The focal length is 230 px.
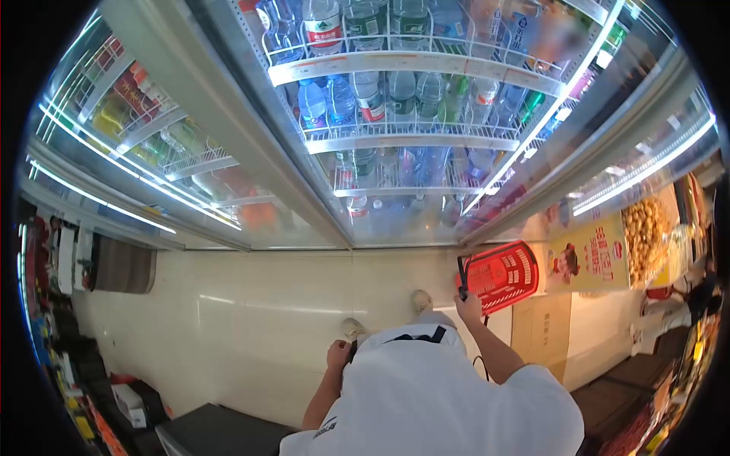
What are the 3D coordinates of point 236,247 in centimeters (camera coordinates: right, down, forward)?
(-94.9, 10.5, 141.4)

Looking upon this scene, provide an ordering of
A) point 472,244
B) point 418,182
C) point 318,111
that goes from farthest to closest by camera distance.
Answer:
point 472,244
point 418,182
point 318,111

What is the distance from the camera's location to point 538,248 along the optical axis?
1439 millimetres

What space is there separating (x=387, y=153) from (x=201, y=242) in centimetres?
147.9

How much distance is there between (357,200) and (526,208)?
2.398 ft

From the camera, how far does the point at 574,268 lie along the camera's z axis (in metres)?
1.05

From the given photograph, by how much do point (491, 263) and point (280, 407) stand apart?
1.83 m

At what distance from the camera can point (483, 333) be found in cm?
53.7

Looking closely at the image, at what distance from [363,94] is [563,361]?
2317mm

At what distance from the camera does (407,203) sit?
112.6 cm

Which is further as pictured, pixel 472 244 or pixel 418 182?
pixel 472 244

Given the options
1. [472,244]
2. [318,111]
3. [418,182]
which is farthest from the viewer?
[472,244]

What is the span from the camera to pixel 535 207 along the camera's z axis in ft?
2.11

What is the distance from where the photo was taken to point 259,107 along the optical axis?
29.6cm

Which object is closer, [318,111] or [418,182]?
[318,111]

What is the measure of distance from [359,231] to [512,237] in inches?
47.28

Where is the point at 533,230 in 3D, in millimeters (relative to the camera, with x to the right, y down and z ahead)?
(1216, -14, 1476)

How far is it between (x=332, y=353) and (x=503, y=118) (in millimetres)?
871

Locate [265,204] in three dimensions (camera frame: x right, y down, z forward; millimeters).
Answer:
(-556, -143, 1105)

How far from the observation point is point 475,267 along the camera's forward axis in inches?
55.80

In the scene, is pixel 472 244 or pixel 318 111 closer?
pixel 318 111

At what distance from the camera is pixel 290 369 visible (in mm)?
1550

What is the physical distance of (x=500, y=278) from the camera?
1347mm
